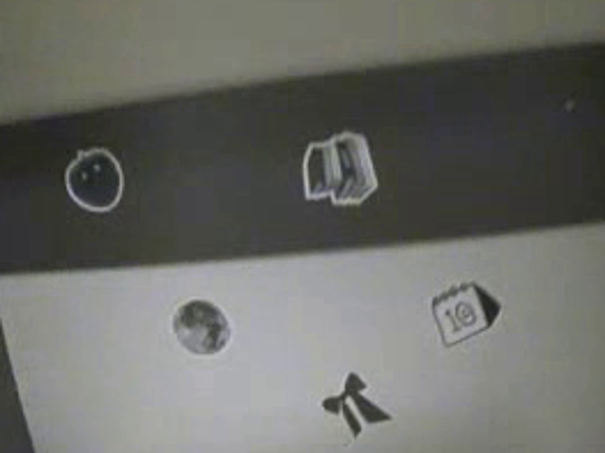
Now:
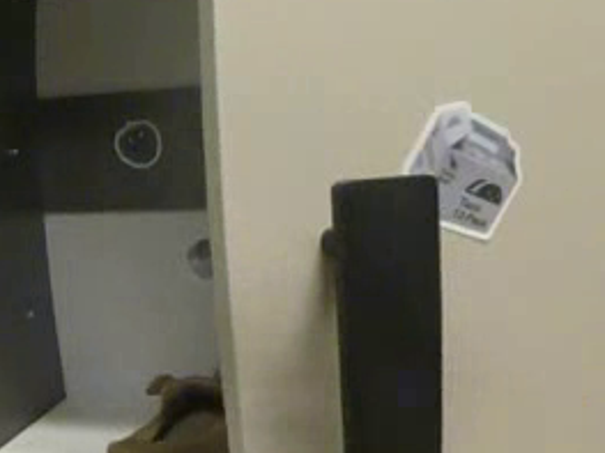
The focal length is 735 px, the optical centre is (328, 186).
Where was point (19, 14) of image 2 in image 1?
out of view
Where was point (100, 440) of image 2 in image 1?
out of view
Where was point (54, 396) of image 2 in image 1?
out of view
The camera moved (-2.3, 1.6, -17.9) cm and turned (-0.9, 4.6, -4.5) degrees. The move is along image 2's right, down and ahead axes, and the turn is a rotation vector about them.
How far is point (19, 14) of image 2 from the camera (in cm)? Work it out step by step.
Match in image 1: out of view, so can't triangulate
Estimated depth ~ 60.8 cm
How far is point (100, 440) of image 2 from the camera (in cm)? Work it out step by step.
Match in image 1: out of view, so can't triangulate
Estimated depth ~ 56.5 cm
